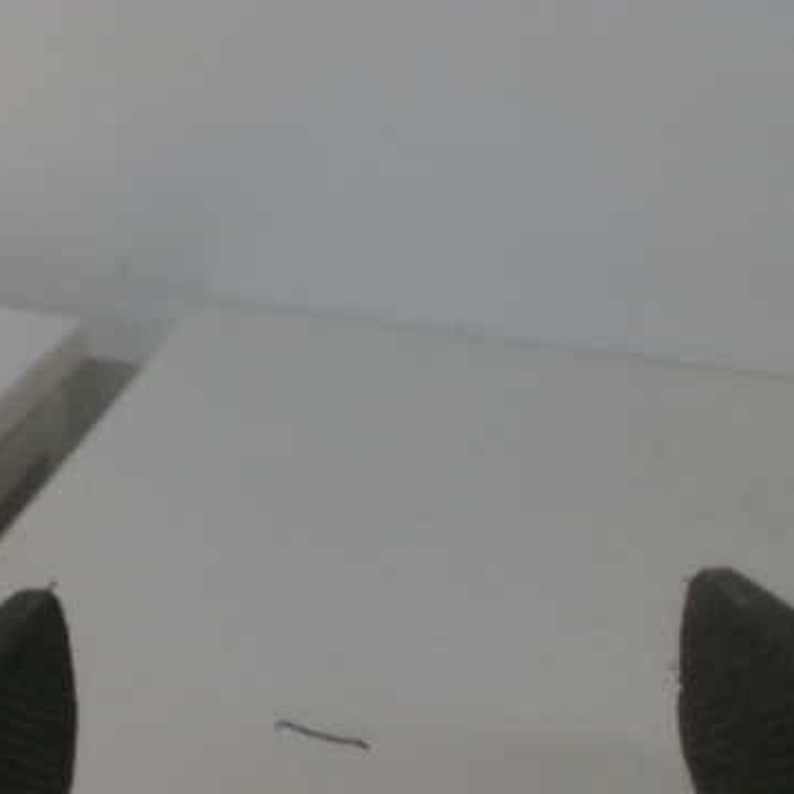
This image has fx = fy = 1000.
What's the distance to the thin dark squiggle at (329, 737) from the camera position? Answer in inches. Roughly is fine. 13 inches
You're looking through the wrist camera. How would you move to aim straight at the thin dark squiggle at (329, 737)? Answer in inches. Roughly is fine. left 0 inches / down 6 inches
